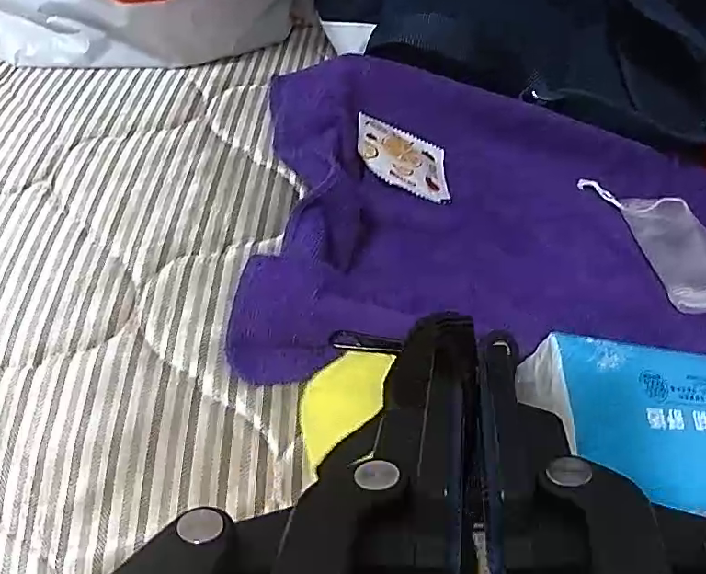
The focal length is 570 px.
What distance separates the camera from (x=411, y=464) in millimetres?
79

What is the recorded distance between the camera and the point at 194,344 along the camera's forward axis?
0.848ft

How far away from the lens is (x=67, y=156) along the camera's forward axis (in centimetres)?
30.1

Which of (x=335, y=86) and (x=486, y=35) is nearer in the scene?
(x=335, y=86)

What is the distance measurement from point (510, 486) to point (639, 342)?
287mm

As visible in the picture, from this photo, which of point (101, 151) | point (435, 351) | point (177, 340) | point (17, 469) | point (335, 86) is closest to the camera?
point (435, 351)

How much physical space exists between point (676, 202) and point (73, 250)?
1.412 ft

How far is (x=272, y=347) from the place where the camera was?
247 mm

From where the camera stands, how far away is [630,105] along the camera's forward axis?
0.41 m

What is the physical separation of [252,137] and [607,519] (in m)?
0.33

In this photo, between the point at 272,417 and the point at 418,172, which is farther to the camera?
the point at 418,172

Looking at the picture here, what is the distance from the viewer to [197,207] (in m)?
0.30

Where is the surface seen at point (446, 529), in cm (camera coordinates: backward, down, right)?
(-7.0, 3.2, 1.1)

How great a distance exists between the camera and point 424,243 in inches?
12.54

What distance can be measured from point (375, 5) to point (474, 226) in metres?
0.19

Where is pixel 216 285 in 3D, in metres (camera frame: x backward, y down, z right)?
(-0.280, 0.000, -0.069)

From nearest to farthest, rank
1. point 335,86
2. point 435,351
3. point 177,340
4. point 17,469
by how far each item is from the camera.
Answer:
1. point 435,351
2. point 17,469
3. point 177,340
4. point 335,86

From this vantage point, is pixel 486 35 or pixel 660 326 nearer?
pixel 660 326

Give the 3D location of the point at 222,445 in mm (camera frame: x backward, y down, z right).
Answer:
(-234, 68, -58)

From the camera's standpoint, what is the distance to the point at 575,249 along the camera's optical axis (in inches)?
13.83

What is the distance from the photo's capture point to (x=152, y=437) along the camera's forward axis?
0.745ft

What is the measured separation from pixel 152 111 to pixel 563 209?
0.944 ft
